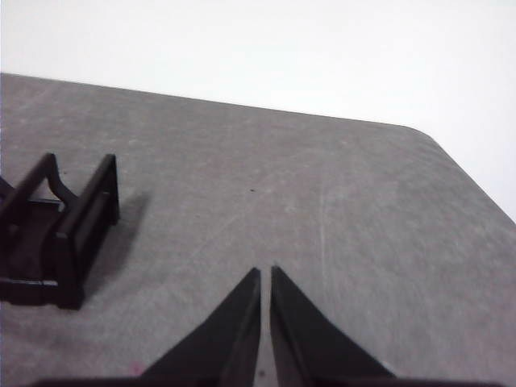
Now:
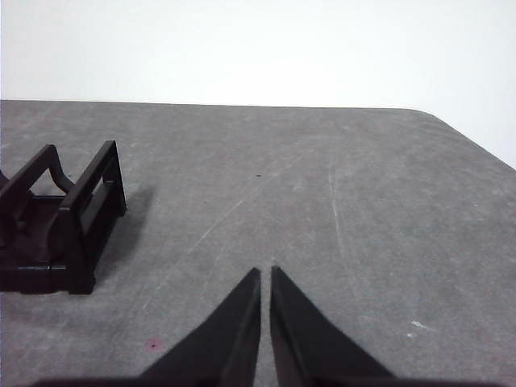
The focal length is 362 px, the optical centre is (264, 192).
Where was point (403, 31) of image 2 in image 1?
[412, 50]
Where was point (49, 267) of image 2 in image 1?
[41, 282]
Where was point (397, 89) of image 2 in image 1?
[399, 106]
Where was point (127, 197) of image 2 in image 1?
[121, 204]
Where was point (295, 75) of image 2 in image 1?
[299, 81]
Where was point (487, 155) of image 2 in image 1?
[475, 187]
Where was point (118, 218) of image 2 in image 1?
[111, 228]
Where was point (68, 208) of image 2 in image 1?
[66, 235]
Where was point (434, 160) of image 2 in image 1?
[424, 189]
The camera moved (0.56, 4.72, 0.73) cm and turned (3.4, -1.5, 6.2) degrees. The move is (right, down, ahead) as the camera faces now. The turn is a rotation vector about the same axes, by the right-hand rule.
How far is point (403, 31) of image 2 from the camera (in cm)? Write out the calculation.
In image 1: (412, 50)
Lens distortion: small
With the camera's turn undone = (412, 50) rotated by (-3.4, 1.5, -6.2) degrees = (405, 58)
Parallax in y = 58 - 31 = 27 px
Pixels from centre = 58 - 192 = -134 px
Depth = (focal length · move down - pixels from centre · move ahead) / parallax = (362 · 4.72 - (-134) · 0.73) / 27 = (1708.64 - (-97.82)) / 27 = 1806.46 / 27 = 66.9 cm
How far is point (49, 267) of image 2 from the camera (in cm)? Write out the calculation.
In image 1: (41, 282)
Lens distortion: small
With the camera's turn undone = (41, 282) rotated by (-3.4, 1.5, -6.2) degrees = (62, 327)
Parallax in y = 327 - 267 = 60 px
Pixels from centre = 327 - 192 = 135 px
Depth = (focal length · move down - pixels from centre · move ahead) / parallax = (362 · 4.72 - 135 · 0.73) / 60 = (1708.64 - 98.55) / 60 = 1610.09 / 60 = 26.8 cm
